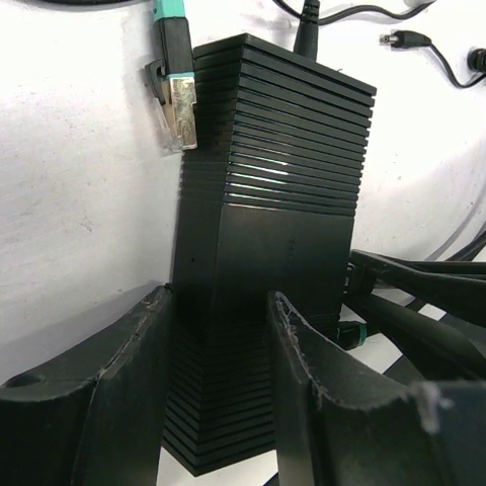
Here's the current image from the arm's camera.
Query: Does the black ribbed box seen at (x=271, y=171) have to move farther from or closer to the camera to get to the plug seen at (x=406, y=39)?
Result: farther
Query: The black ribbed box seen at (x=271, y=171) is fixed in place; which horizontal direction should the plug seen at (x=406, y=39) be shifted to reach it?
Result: left
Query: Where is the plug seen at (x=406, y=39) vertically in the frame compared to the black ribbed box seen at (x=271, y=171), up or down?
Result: up
